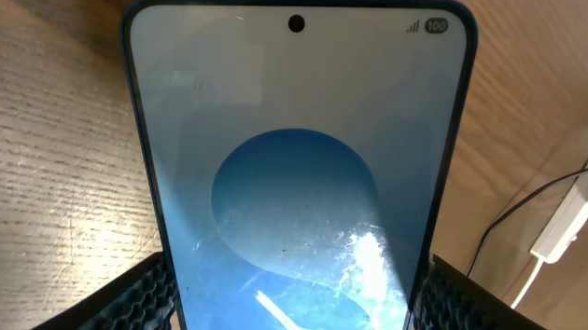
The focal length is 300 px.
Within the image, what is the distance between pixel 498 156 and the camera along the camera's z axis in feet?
0.949

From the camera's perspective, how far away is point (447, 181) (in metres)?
0.264

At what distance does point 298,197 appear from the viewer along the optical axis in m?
0.078

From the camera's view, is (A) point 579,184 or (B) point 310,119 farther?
(A) point 579,184

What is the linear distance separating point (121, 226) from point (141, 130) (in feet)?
0.307

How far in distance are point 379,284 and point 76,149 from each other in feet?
0.414

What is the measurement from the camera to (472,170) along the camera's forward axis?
27.7cm

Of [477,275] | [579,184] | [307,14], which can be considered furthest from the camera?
[579,184]

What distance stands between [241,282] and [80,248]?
0.323 ft

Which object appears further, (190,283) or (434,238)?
(434,238)

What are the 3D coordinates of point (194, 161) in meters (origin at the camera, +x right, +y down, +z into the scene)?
(-0.025, -0.001, 0.076)

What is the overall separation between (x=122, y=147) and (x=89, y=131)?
14 millimetres

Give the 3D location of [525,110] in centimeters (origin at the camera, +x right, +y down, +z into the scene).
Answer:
(21.7, -5.1, 27.8)

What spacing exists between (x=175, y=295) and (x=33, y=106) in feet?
0.288

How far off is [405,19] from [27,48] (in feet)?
0.402

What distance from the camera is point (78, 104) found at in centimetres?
11.8

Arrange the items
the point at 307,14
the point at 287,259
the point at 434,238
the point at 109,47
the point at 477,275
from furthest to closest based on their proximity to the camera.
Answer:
the point at 477,275 > the point at 434,238 > the point at 109,47 > the point at 287,259 > the point at 307,14

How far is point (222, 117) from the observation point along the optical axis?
0.072 metres

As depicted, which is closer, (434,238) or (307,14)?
(307,14)

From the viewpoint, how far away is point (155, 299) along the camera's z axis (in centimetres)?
8.3

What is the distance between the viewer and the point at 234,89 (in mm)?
69

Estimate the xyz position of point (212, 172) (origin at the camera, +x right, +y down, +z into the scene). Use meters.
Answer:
(-0.021, 0.002, 0.077)

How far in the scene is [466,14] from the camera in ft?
0.199
